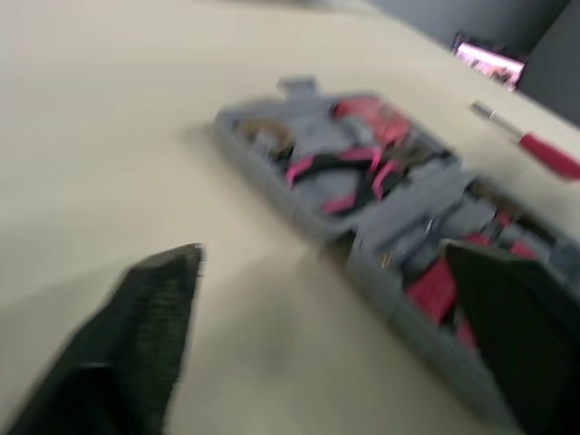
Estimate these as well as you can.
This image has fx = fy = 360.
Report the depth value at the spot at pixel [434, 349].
~155 mm

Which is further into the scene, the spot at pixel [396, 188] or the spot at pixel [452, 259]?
the spot at pixel [396, 188]

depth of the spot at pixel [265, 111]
~252 mm

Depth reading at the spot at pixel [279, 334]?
~149 mm

